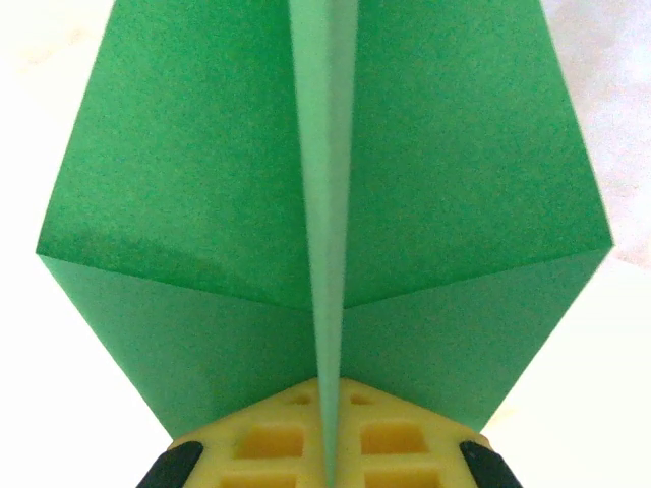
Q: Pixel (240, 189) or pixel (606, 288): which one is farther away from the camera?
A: Pixel (606, 288).
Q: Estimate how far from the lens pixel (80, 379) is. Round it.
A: The depth is 10 centimetres.
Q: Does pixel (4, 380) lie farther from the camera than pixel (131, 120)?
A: Yes
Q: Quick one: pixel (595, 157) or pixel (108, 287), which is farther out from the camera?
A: Pixel (595, 157) is more distant.
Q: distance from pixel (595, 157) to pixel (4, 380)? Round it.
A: About 15 centimetres.
